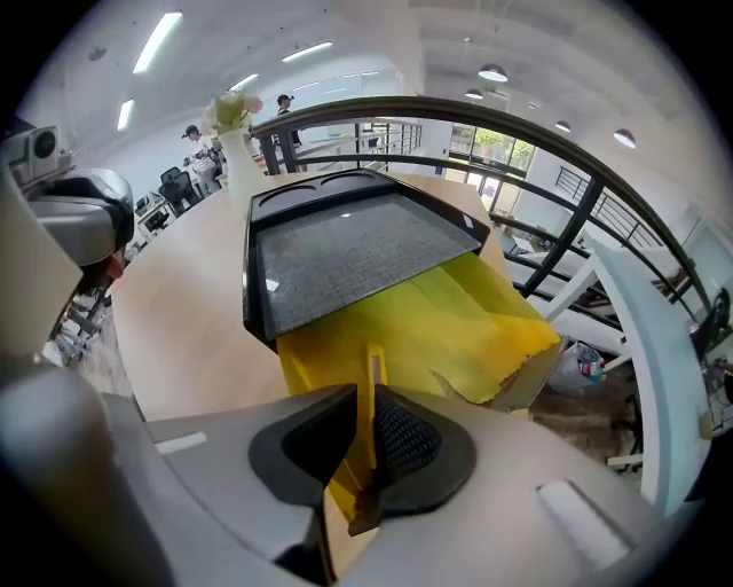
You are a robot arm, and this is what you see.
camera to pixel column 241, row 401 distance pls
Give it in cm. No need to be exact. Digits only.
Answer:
13
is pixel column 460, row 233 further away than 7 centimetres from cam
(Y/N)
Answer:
Y
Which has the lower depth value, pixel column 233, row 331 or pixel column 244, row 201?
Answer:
pixel column 233, row 331
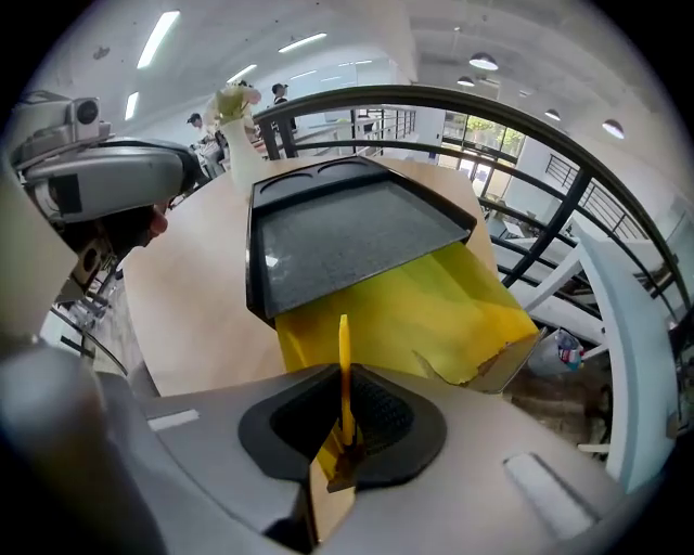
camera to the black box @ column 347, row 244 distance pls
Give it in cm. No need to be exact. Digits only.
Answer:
14
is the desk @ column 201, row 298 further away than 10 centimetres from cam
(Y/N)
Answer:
Y
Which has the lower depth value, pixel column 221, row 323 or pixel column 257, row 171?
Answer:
pixel column 221, row 323
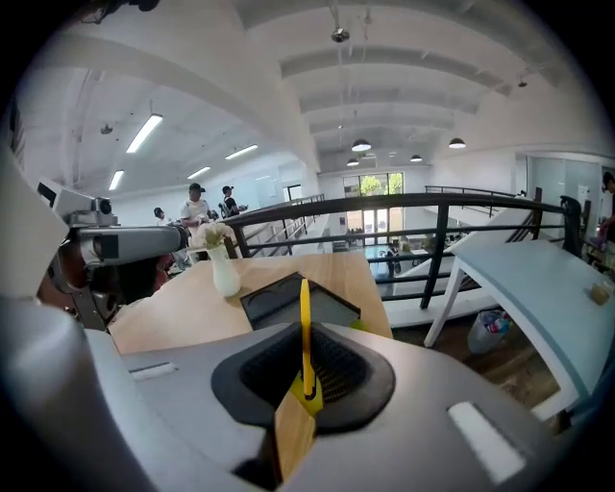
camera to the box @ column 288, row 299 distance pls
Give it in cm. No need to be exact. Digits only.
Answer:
36
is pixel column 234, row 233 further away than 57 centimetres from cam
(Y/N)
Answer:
Y
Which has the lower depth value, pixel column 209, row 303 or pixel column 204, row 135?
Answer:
pixel column 209, row 303
